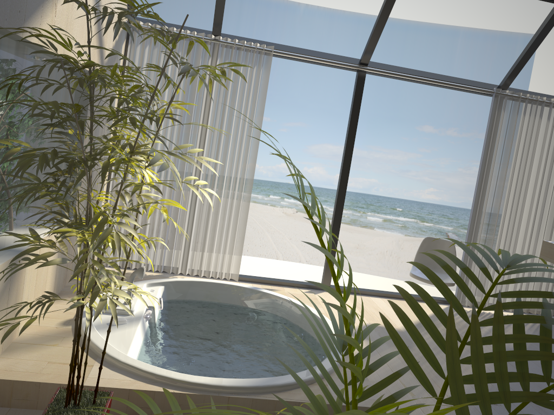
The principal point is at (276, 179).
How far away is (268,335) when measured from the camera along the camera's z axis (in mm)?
3194

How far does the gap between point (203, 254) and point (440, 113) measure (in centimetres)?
1193

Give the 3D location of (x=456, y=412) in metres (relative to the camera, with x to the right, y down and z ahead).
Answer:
(0.26, 0.34, 0.69)

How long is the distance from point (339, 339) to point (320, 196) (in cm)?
1394

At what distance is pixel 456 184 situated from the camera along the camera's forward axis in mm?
14419

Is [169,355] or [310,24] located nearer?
[169,355]

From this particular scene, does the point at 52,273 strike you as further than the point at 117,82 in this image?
Yes

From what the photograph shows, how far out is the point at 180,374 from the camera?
2.24 metres

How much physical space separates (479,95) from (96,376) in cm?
1423

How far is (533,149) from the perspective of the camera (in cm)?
451

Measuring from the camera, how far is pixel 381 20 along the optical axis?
3.98 meters

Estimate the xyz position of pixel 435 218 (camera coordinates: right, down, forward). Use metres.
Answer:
(4.83, 1.21, 14.57)

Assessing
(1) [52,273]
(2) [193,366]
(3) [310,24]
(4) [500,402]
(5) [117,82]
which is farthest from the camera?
(3) [310,24]

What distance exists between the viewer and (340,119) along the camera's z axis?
1466 centimetres

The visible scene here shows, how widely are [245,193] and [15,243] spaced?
2.13m

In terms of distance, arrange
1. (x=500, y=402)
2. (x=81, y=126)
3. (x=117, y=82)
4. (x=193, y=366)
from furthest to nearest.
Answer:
(x=193, y=366) → (x=117, y=82) → (x=81, y=126) → (x=500, y=402)

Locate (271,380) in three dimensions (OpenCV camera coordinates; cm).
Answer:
(-3, 98, 231)

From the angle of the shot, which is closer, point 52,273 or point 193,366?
point 193,366

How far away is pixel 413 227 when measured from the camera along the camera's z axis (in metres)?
14.7

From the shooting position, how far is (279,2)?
46.8 feet

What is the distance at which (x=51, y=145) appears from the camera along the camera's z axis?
2652 mm

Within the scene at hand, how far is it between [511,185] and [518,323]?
13.6 ft

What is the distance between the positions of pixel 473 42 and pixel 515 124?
10.9 metres
